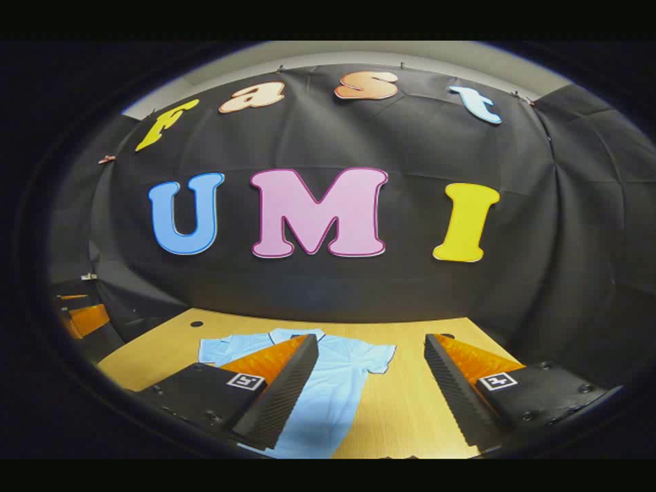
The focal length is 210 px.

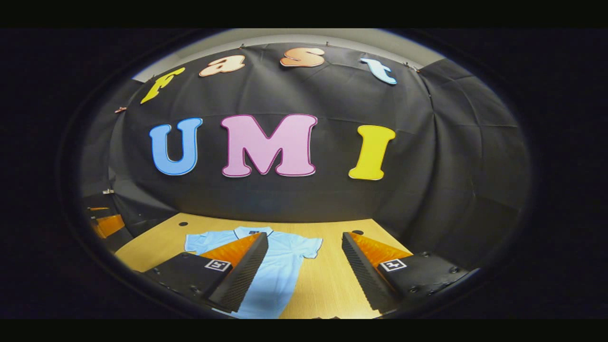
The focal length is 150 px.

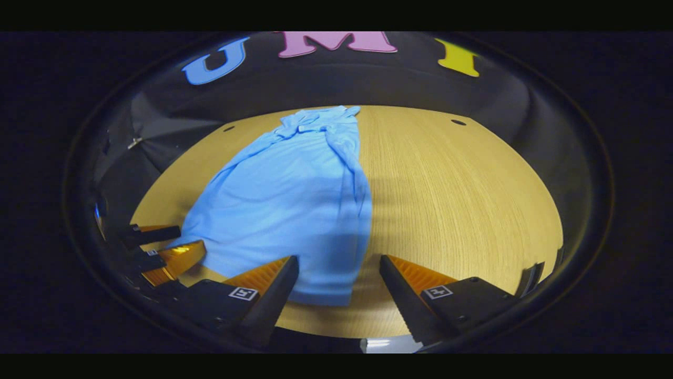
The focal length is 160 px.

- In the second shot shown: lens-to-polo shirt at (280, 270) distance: 376 millimeters
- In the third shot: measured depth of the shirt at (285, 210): 211 millimeters
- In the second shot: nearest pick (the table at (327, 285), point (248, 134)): the table at (327, 285)
